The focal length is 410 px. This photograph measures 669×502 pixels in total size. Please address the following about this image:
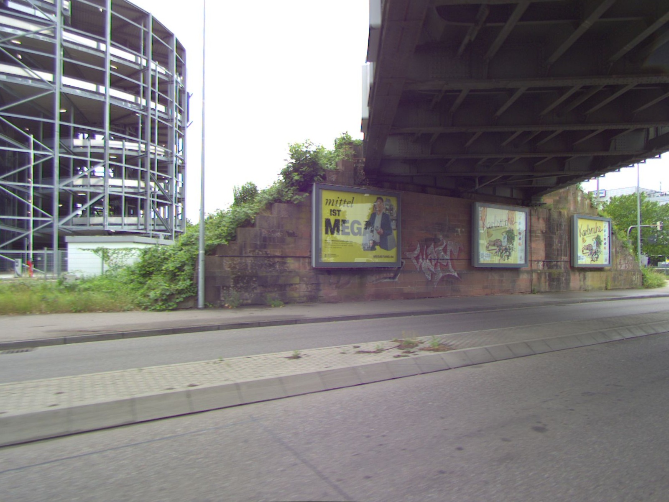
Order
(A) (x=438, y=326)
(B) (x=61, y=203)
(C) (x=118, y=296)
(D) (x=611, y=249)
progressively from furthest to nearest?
(B) (x=61, y=203) > (D) (x=611, y=249) > (C) (x=118, y=296) > (A) (x=438, y=326)

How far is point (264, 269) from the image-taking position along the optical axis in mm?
13407

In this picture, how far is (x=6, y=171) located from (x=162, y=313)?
48.1 m

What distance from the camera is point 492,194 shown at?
21851mm

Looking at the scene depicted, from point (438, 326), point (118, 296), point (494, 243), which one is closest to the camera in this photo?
point (438, 326)

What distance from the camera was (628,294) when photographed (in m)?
20.5

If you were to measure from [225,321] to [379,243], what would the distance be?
25.3 feet

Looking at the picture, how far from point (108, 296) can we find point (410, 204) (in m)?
11.5

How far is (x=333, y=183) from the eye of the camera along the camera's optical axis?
14962mm

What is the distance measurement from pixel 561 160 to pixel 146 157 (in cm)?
4171

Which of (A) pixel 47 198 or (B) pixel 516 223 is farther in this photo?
(A) pixel 47 198

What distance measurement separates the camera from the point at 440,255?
18.0 meters

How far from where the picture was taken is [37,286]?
516 inches

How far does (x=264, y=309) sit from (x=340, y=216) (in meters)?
4.51

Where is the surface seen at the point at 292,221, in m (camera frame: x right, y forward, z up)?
(-1.43, 14.03, 0.99)

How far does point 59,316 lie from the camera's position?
33.8 ft

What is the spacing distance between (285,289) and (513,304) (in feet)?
27.8

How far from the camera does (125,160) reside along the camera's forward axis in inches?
1842

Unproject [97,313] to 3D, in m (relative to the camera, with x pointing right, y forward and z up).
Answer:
(-6.35, 10.74, -1.60)

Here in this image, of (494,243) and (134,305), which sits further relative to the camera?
(494,243)

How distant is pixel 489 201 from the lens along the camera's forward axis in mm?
19823

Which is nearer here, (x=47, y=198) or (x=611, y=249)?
(x=611, y=249)

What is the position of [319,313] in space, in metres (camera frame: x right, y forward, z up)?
(-0.44, 11.64, -1.70)
